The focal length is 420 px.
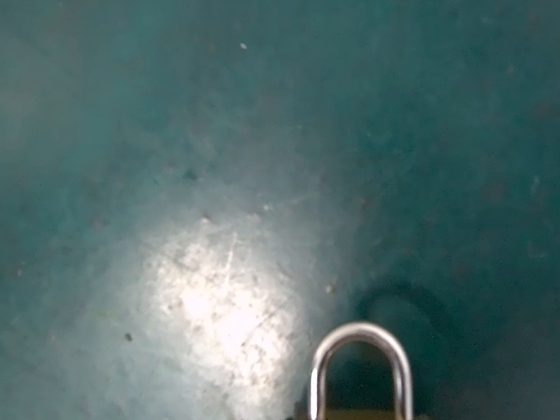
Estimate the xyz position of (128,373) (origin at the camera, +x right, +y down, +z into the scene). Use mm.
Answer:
(-35, 37, 113)

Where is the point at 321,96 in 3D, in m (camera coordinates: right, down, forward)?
(0.010, -0.023, 0.091)

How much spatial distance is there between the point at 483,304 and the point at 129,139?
0.087m

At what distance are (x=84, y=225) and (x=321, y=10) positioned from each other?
0.072 m

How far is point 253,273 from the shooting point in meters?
0.101

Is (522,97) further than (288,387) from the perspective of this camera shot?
No

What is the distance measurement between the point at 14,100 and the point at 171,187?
0.134 feet

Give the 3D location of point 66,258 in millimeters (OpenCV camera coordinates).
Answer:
(-49, 11, 113)

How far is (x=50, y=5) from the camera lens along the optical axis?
10.5 cm

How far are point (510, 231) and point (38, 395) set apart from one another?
121 mm

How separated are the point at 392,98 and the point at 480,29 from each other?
2.2 cm

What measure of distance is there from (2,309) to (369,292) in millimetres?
90

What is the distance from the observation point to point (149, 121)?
10.2 cm

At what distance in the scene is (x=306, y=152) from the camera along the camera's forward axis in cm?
9.4

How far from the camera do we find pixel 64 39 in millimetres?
105

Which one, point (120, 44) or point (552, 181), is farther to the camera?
point (120, 44)

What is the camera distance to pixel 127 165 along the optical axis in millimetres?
105

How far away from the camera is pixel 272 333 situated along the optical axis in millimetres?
102

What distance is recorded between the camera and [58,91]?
0.352ft

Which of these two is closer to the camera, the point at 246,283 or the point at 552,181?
the point at 552,181

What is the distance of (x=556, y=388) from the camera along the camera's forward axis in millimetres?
86
